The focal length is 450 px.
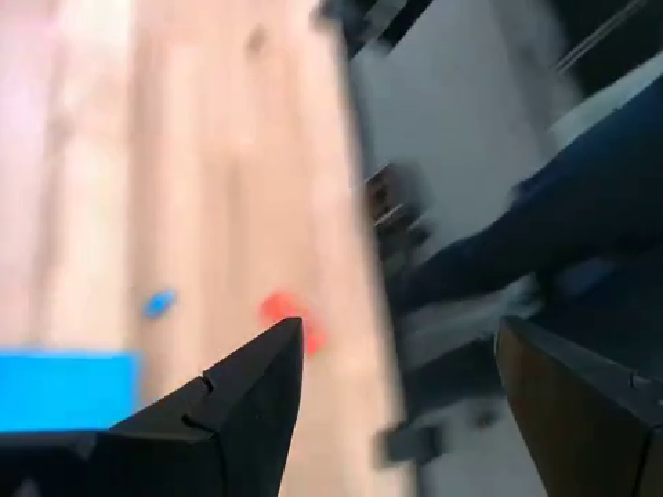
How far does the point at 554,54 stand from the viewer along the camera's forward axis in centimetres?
233.3

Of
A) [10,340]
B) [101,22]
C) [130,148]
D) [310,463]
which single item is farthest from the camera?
[101,22]

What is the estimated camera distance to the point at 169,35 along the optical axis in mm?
359

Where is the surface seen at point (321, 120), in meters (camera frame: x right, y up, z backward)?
(-0.009, 0.113, -0.396)

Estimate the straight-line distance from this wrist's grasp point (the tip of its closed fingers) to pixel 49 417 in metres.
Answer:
0.200

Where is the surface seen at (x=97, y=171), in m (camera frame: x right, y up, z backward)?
(-0.149, 0.049, -0.292)

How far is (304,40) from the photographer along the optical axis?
0.427 metres

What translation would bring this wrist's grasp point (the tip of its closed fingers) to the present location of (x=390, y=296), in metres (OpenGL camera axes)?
(0.031, -0.018, -0.246)

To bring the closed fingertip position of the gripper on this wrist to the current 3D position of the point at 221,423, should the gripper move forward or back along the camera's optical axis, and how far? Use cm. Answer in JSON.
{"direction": "back", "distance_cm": 4.8}

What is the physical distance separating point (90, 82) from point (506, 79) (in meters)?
2.173

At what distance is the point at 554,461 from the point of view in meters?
0.079

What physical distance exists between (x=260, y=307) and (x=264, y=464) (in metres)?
0.229

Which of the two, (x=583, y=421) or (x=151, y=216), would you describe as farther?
(x=151, y=216)

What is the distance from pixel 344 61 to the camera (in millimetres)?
440

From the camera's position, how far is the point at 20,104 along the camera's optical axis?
0.944ft

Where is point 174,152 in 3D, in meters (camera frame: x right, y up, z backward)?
(-0.110, 0.068, -0.321)

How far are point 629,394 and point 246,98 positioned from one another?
356 mm

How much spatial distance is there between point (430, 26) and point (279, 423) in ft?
7.273

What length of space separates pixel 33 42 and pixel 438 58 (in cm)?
188.0

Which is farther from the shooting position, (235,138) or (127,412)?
(235,138)

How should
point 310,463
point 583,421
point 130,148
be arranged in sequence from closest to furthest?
1. point 583,421
2. point 310,463
3. point 130,148

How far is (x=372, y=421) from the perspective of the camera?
1.000 feet

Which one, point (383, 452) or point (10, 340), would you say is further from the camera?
point (383, 452)

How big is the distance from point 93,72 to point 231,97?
0.096 meters

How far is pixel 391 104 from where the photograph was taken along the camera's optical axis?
168.0 centimetres

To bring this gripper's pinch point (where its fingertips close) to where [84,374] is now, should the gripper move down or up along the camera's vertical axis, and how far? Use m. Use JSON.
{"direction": "down", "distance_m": 0.046}

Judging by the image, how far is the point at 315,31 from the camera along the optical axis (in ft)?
1.443
